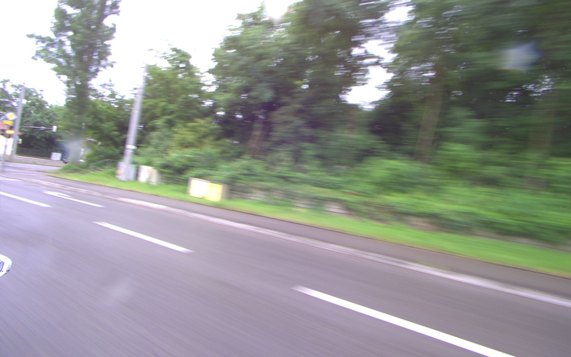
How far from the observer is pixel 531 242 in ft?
30.3

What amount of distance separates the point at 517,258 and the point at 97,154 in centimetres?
3171

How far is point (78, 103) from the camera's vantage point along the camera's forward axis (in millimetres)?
25167

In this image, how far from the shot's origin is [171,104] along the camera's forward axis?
2912cm

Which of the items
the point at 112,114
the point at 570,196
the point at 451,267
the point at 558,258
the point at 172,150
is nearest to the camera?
the point at 451,267

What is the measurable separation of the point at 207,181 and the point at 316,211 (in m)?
7.45

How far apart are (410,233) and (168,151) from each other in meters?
18.7

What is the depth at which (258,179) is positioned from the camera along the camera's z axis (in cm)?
1536

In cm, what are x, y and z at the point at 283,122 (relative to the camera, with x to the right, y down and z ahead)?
(-18, -360, 1715)

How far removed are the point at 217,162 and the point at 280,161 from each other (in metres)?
6.42

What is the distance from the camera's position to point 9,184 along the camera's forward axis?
46.4ft

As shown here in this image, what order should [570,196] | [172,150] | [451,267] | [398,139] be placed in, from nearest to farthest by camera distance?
1. [451,267]
2. [570,196]
3. [398,139]
4. [172,150]

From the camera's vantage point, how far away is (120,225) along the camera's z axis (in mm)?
7788

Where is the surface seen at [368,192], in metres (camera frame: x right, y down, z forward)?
(3.33, 0.24, 12.03)

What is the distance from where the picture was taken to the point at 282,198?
1433cm

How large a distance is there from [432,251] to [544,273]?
2538mm

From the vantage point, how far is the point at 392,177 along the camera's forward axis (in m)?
11.6

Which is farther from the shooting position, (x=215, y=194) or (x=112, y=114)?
(x=112, y=114)

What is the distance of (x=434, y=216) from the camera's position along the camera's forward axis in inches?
415

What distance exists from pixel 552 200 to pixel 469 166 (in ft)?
8.71

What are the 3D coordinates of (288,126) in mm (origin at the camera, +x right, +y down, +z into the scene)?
(108, -3422, 17476)

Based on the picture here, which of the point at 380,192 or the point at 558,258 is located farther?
the point at 380,192

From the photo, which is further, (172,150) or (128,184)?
(172,150)
